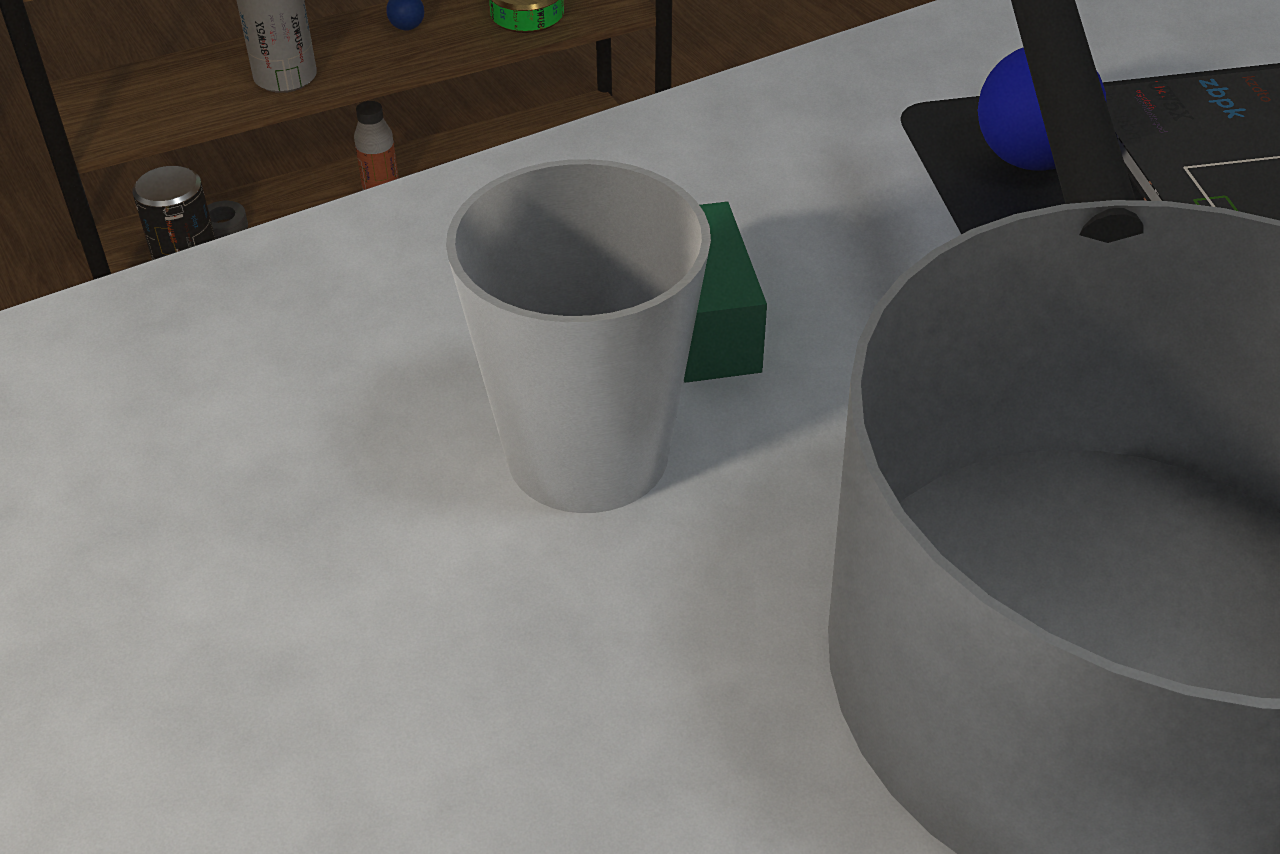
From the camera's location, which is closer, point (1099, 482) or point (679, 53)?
point (1099, 482)

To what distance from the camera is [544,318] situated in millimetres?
474

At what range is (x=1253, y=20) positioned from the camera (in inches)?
31.50

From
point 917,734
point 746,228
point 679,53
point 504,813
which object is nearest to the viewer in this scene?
point 917,734

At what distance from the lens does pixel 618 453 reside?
0.530 metres

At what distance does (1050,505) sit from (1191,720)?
19.1 centimetres

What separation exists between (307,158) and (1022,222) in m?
1.544

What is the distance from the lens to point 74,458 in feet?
1.891

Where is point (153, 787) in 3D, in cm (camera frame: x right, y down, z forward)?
(-15.2, 11.3, 47.4)

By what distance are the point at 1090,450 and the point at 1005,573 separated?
7.3 centimetres

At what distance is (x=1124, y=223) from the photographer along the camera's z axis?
0.496 m

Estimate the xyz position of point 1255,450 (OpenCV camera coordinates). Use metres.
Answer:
(0.220, 0.008, 0.540)

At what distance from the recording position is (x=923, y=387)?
0.516 metres

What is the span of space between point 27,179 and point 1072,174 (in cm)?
165.9

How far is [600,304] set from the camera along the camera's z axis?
22.34 inches

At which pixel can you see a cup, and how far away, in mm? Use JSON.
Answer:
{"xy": [591, 371], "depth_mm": 491}

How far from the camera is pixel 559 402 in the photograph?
1.656 feet

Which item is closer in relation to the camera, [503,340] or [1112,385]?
[503,340]
